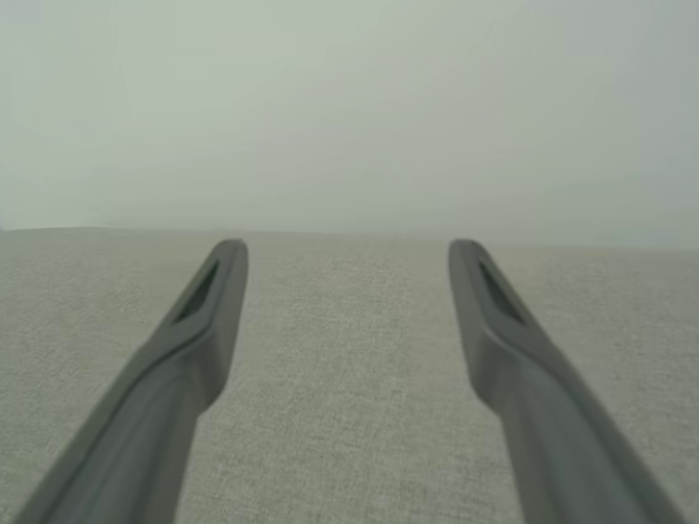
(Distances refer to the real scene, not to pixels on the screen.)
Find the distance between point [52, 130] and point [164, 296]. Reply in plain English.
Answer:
The distance of point [52, 130] from point [164, 296] is about 22.2 inches.
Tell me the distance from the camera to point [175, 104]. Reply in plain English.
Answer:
The camera is separated from point [175, 104] by 27.0 inches.
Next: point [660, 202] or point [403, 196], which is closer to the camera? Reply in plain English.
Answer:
Of the two, point [660, 202] and point [403, 196], the one nearest the camera is point [660, 202].
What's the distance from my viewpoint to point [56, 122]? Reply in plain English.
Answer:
Point [56, 122] lies at roughly 30.6 inches from the camera.
